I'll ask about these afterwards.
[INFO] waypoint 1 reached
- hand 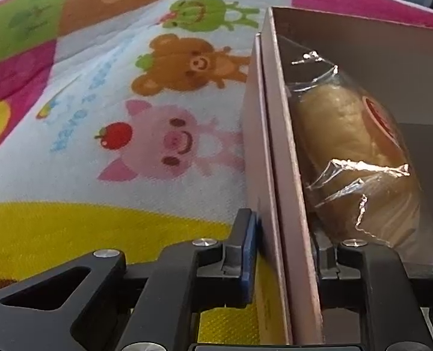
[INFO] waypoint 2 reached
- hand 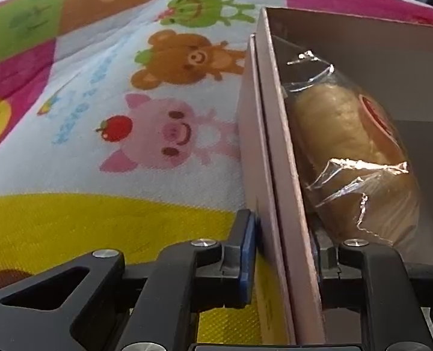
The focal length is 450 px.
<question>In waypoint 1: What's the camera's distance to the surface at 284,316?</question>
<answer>10.6 cm</answer>
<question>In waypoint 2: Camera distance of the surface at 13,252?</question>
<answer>18.1 cm</answer>
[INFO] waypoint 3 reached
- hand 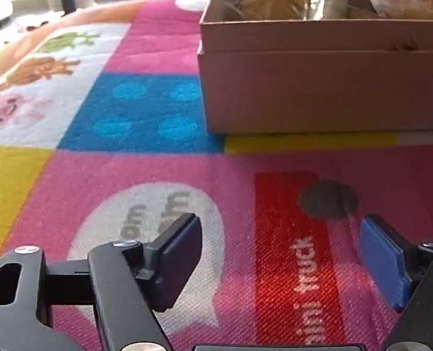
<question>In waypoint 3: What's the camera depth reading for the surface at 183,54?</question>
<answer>32.3 cm</answer>
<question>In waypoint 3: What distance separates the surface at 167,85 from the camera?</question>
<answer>28.6 cm</answer>
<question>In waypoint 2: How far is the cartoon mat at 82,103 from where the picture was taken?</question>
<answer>24.4 cm</answer>
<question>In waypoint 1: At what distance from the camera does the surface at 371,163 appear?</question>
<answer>14.6 cm</answer>
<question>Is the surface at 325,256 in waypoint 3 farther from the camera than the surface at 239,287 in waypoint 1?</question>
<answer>yes</answer>
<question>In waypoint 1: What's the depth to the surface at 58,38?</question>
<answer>34.8 cm</answer>
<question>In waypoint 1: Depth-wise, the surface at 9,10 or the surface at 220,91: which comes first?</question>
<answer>the surface at 220,91</answer>
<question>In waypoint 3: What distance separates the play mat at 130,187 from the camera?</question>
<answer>20.9 cm</answer>
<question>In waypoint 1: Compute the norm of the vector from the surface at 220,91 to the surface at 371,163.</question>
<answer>11.0 cm</answer>
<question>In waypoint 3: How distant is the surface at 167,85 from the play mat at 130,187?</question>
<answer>10.0 cm</answer>
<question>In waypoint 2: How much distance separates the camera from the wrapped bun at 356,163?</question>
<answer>14.8 cm</answer>
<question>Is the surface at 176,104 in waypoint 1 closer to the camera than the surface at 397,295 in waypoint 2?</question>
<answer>no</answer>
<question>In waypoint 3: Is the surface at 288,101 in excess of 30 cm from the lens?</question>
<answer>no</answer>
